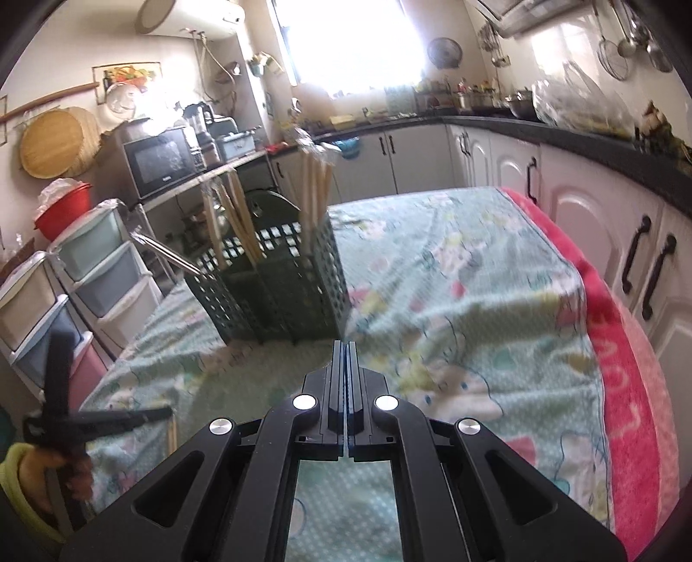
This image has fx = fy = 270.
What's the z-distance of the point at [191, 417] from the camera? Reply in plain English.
In this image, the depth of the point at [191, 417] is roughly 23.2 centimetres.
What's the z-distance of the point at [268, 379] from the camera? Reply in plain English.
In this image, the depth of the point at [268, 379] is roughly 26.1 centimetres.
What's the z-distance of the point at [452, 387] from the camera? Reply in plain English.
In this image, the depth of the point at [452, 387] is roughly 20.1 centimetres.
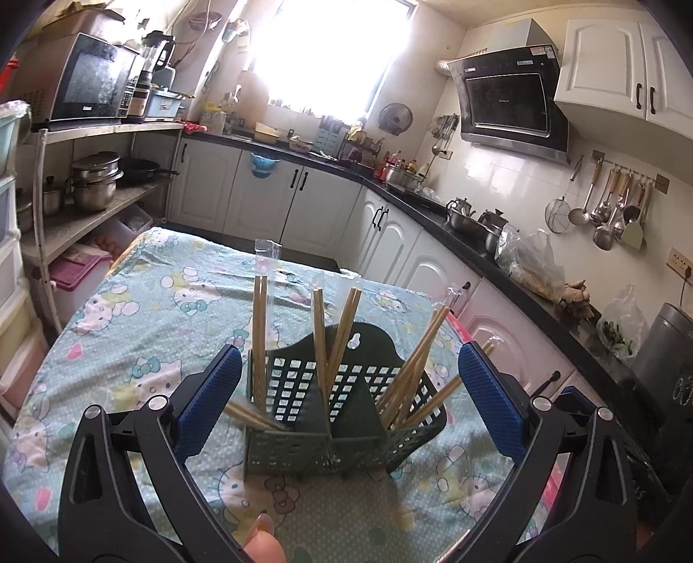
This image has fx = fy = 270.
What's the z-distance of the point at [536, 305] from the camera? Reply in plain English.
In this image, the depth of the point at [536, 305] is roughly 49.8 centimetres.
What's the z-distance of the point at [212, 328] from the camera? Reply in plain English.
In this image, the depth of the point at [212, 328] is roughly 35.3 centimetres.
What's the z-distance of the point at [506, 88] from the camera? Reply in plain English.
In this image, the depth of the point at [506, 88] is roughly 96.7 centimetres.
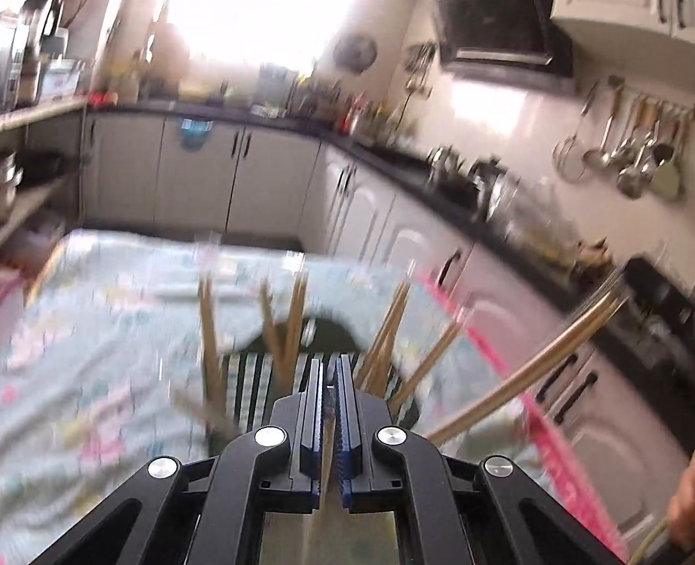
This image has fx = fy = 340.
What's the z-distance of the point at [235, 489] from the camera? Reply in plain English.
In this image, the depth of the point at [235, 489] is roughly 5.7 centimetres.
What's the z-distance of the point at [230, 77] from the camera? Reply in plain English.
In this image, the depth of the point at [230, 77] is roughly 179.1 centimetres.
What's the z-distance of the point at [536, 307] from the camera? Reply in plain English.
In this image, the depth of the point at [536, 307] is roughly 61.1 centimetres.
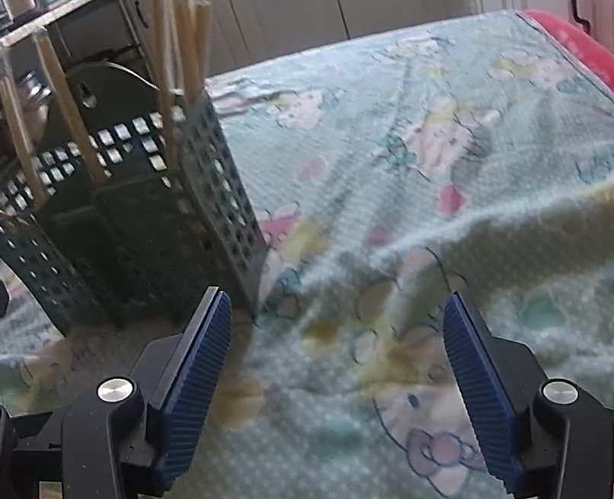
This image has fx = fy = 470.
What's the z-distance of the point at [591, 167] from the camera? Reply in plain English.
In this image, the depth of the point at [591, 167] is roughly 28.5 centimetres.
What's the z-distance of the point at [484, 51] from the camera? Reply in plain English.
In this image, the depth of the point at [484, 51] is roughly 48.1 centimetres.
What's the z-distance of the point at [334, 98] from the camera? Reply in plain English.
In this image, the depth of the point at [334, 98] is roughly 48.7 centimetres.
